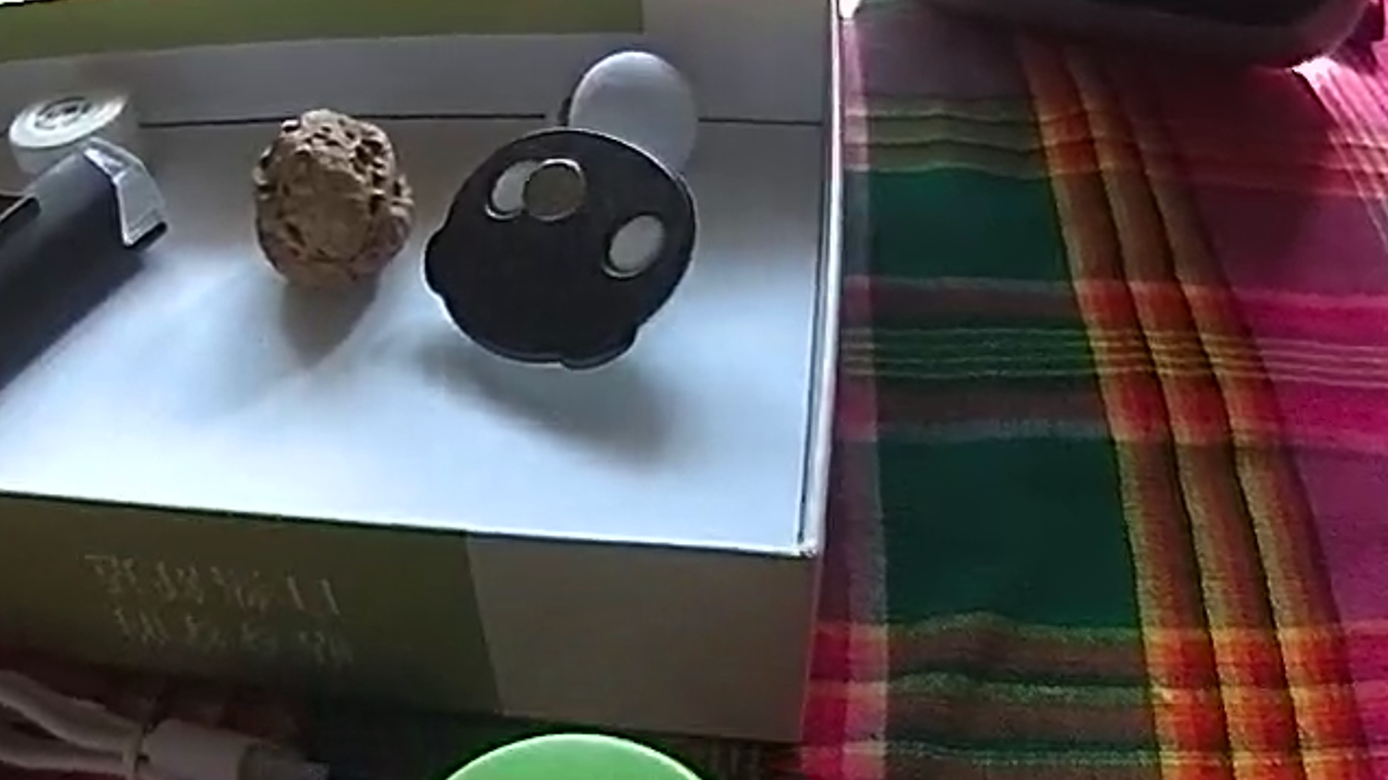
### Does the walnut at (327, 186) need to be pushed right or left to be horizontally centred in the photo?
Right.

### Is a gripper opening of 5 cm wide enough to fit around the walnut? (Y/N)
Y.

